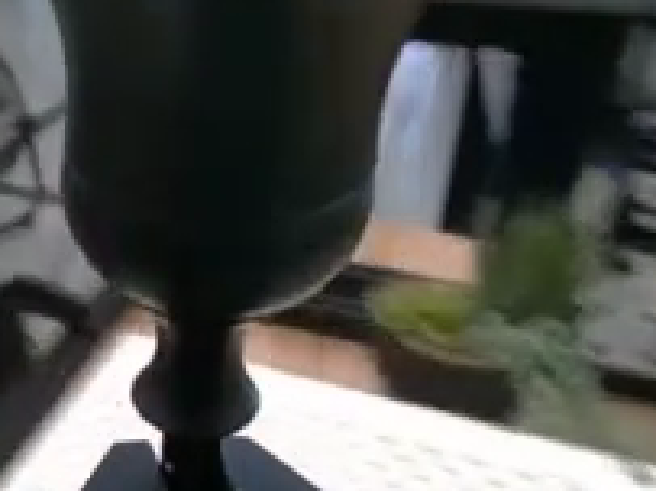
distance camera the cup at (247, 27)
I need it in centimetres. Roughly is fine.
8cm
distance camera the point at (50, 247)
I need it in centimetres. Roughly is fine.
249cm
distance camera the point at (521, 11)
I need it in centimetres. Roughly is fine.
97cm
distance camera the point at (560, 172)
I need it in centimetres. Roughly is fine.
107cm
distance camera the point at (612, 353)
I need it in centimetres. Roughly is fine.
68cm
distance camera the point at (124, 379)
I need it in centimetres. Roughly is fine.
39cm
